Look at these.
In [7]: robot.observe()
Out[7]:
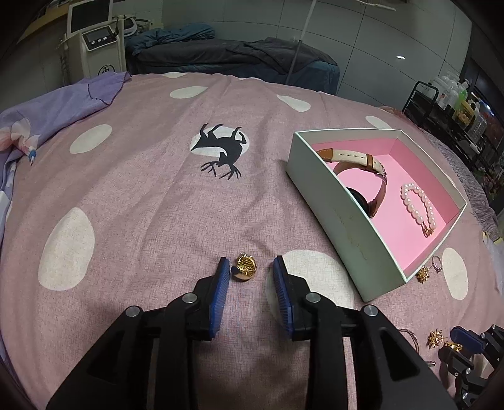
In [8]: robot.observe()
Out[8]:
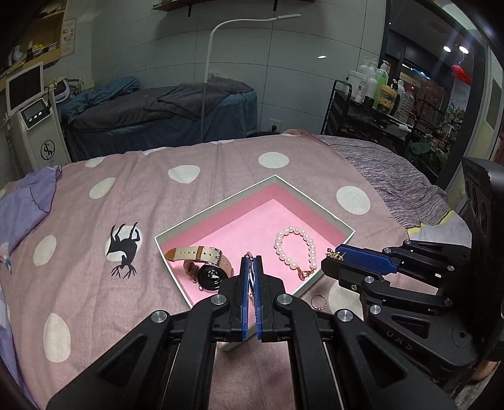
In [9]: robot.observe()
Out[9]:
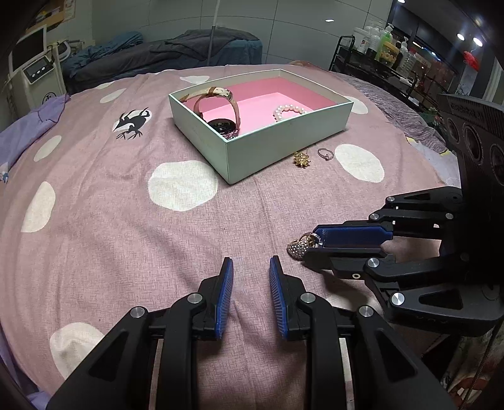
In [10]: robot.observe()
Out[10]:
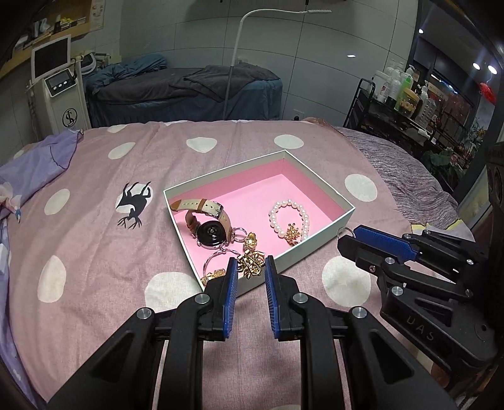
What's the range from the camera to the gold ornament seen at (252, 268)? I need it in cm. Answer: 12.3 cm.
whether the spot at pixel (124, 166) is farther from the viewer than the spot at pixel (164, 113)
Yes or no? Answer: No.
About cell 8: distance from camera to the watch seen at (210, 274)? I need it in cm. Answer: 22.0 cm.
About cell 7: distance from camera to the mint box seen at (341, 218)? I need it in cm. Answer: 12.9 cm.
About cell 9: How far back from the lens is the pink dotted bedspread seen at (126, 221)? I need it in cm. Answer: 13.5 cm.
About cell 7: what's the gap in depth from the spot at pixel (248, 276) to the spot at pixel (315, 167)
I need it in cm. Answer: 2.7 cm.
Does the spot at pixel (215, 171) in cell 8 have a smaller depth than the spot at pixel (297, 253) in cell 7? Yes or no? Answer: No.
